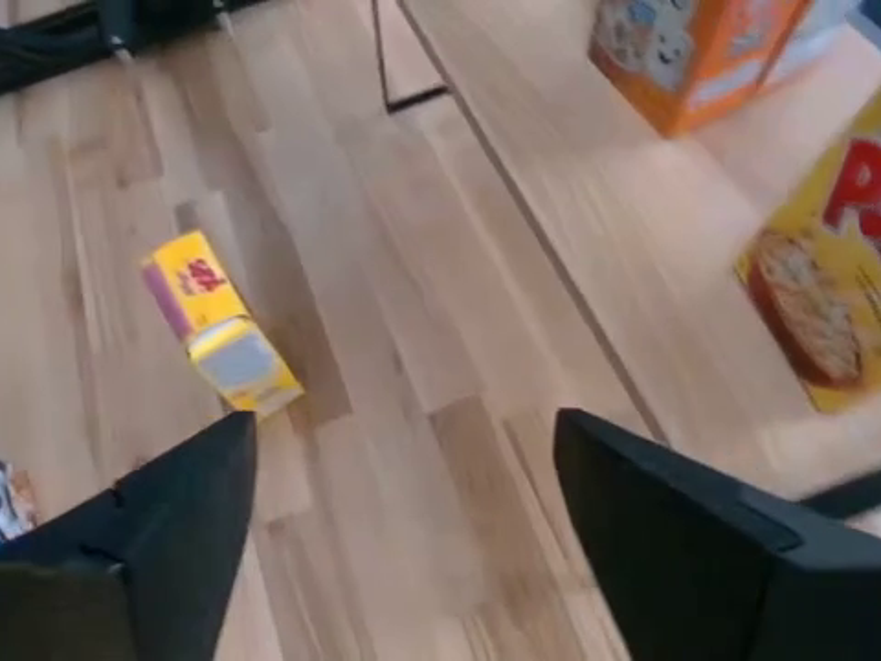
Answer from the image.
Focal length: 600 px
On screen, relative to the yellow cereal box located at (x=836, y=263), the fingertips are lower.
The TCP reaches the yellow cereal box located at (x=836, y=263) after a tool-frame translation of 15.3 cm to the right, 0.7 cm up and 10.1 cm forward.
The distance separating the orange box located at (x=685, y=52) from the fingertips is 23.6 cm.
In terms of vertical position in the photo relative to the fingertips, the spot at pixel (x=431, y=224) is further up.
